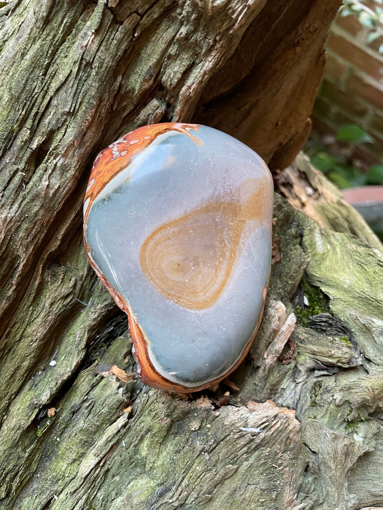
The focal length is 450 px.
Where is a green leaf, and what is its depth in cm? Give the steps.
Pixel: (353, 134)
Opposite edges: (337, 131), (373, 139)
Size in pixels = √((373 − 337)² + (139 − 131)²) = 37 px
Actual size ≈ 5.0 cm
Depth = focal length × actual size ÷ size in pixels = 450 × 5.0 ÷ 37 = 60.8 cm
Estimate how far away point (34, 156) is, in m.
0.292
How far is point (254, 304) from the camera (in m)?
0.286
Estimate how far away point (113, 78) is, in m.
0.291
